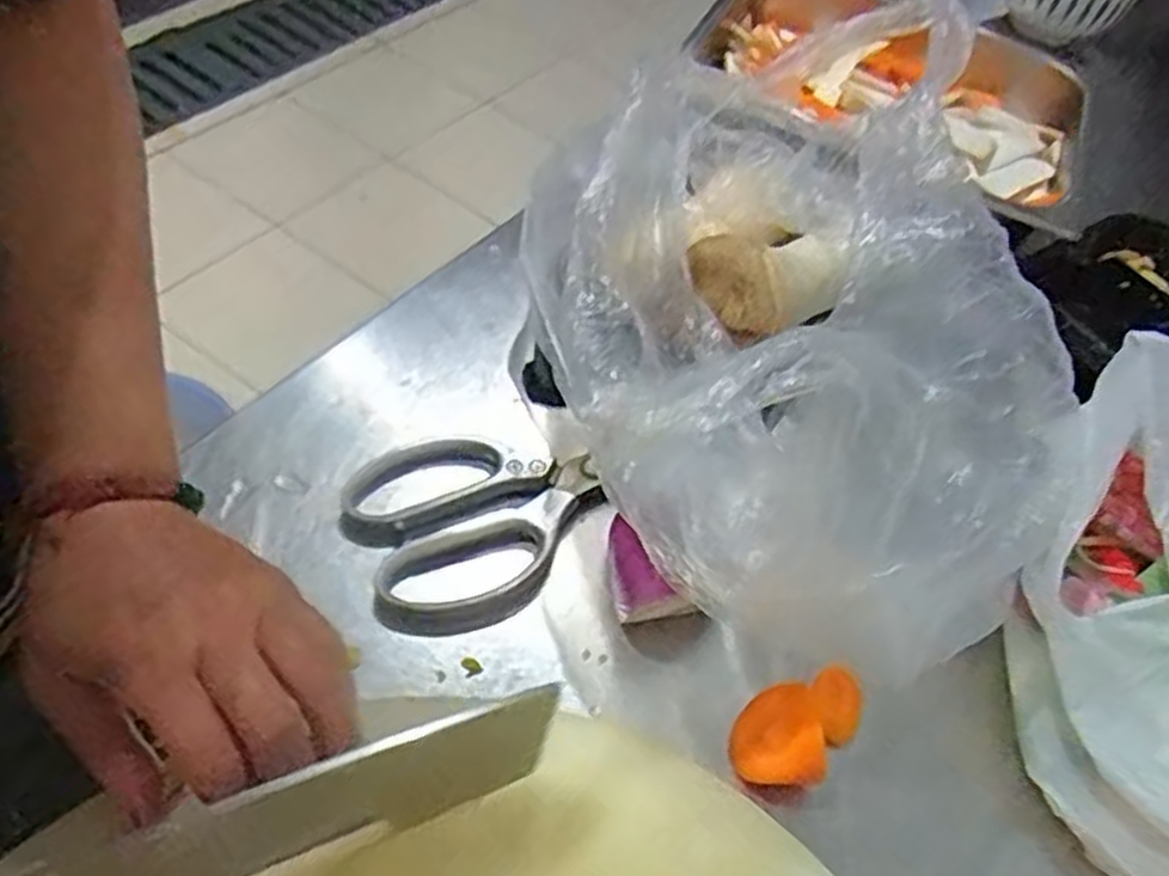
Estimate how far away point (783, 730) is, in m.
0.41
